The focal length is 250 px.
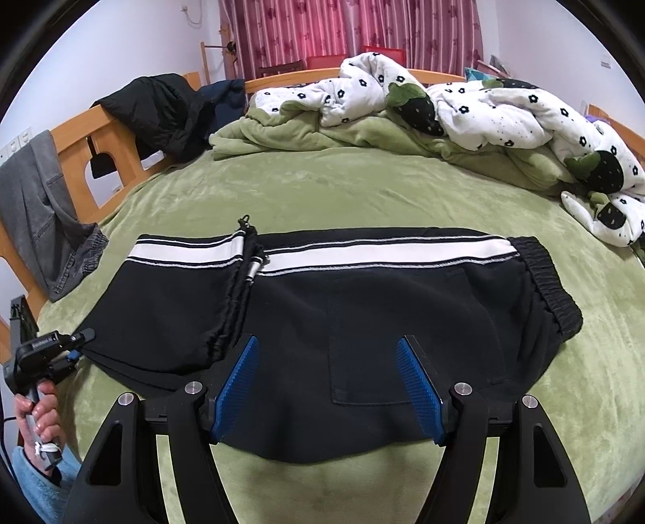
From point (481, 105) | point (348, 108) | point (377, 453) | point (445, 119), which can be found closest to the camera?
point (377, 453)

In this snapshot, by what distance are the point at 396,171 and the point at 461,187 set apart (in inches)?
6.07

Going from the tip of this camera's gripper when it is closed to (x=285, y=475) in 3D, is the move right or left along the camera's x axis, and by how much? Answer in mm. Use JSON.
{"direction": "left", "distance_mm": 36}

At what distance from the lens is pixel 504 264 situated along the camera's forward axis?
245 millimetres

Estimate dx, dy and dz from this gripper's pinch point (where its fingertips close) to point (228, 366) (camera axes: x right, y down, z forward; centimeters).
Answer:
(-4.0, 0.0, -4.0)

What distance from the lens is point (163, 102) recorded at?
0.57 metres

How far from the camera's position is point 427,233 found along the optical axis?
0.31m

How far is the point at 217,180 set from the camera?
0.60 meters

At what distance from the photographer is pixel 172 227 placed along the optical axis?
1.483ft

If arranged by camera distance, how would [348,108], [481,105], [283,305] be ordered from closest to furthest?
[283,305] < [481,105] < [348,108]

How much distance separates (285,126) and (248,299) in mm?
601

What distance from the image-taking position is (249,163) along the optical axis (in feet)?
2.16

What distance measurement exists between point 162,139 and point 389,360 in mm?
955

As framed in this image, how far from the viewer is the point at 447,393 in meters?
0.07

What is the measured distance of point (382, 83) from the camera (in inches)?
21.78

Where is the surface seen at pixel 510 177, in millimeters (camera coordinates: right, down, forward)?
(481, -256, 486)

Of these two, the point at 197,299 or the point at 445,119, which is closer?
the point at 197,299

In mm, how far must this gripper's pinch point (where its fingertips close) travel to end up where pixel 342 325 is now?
117

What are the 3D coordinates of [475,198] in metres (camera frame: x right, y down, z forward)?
(0.304, -0.157, 0.429)

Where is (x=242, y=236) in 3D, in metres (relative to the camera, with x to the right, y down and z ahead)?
(-0.114, -0.051, 0.321)

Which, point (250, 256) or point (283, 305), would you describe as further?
point (250, 256)

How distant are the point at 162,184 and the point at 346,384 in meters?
0.85

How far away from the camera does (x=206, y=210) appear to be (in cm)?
47.9

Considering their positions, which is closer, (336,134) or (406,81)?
(406,81)

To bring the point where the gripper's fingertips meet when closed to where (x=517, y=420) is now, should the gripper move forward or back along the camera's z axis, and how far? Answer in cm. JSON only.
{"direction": "back", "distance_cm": 7.7}

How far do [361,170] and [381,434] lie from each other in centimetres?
52.2

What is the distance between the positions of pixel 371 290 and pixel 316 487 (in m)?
0.20
